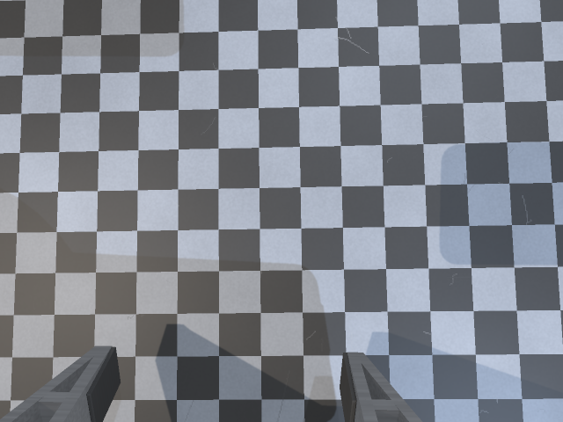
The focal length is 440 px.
**Please tell me the depth of the surface at (x=324, y=231) as seen from the camera. Reply in plain English.**
Depth: 12.4 cm.

**What's the spatial distance between the surface at (x=301, y=379) and the surface at (x=324, y=231)? Reply in plain English.**
Best guess: 4.1 cm.

**Depth to the surface at (x=479, y=262), please. Reply in plain English.**
Looks like 12.2 cm.

**What's the depth to the surface at (x=401, y=1)? Reply in plain English.**
The camera is 12.9 cm from the surface at (x=401, y=1).

**Taking 6.3 cm as the threshold, is the surface at (x=429, y=139) beyond it from the camera? Answer yes or no.**
yes

**I'd like to know the distance between the surface at (x=479, y=262) and the surface at (x=266, y=294). Reply in plain English.**
Around 6.0 cm, point to point.

